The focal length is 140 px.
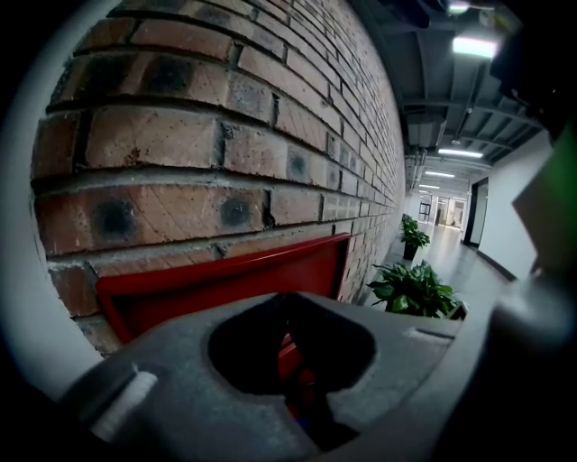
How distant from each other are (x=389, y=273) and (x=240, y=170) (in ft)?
2.73

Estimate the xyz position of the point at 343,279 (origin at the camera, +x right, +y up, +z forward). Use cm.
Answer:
(20.2, -18.2, 45.1)

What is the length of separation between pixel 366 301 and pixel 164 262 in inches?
58.11

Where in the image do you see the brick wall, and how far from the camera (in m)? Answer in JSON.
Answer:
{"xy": [225, 135], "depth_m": 0.111}

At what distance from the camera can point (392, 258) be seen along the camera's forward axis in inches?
83.99

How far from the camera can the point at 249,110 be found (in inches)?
4.61

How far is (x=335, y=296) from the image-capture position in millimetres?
316

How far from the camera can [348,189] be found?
319mm

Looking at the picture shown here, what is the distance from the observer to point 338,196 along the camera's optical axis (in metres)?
0.29

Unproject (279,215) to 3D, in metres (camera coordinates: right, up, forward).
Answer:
(-0.011, 0.018, 0.181)

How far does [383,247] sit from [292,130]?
1.54 meters

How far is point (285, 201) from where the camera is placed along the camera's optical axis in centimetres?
18.3

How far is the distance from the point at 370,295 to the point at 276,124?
154.8 centimetres

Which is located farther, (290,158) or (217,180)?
(290,158)

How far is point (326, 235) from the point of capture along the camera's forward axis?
287 millimetres

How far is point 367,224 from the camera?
1.713 ft

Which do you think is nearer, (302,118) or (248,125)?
(248,125)

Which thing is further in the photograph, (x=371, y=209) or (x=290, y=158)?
(x=371, y=209)

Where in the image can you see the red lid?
[225, 284]
